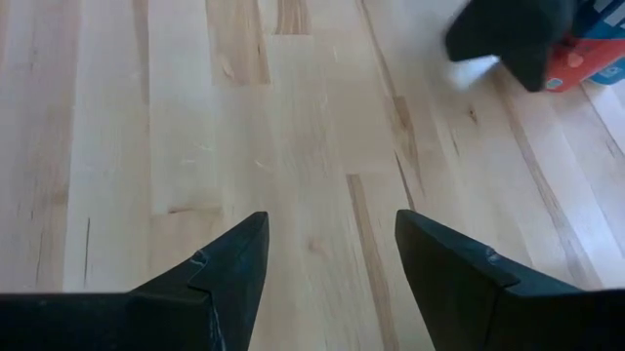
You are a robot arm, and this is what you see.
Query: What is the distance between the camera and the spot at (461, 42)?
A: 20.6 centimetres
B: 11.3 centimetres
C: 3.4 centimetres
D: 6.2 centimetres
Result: A
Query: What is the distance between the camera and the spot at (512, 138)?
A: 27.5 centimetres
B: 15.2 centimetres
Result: A
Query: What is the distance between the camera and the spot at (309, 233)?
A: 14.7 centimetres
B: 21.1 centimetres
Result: B
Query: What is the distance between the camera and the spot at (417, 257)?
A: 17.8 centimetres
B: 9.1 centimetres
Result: B
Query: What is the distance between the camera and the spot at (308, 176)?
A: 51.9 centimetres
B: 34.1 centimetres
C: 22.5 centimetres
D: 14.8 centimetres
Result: C
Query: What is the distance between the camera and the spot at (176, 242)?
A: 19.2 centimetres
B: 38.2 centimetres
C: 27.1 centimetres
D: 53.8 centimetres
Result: A
